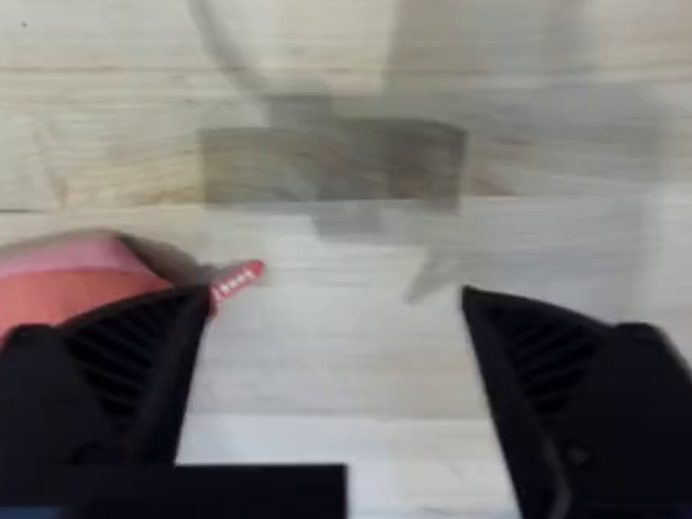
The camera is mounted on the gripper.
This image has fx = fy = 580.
Please compute the straight-line distance between the spot at 648,91 and the spot at 515,78. In inches, please.
Answer: It's about 1.9 inches.
Depth ordering question: the spot at 473,219 in front of the spot at 515,78 relative to the camera?
Answer: No.
Tell me the distance from the viewpoint to the spot at 316,154. In inches, please.
Answer: Depth: 9.5 inches.
how far away is the spot at 648,91 from the camera in this shot
In inches, please.
Answer: Around 8.6 inches.
19 inches: is the spot at 248,219 farther than that from the camera?
Answer: No.
Report the depth value at the spot at 473,135. In inches, please.
Answer: About 9.1 inches from the camera.
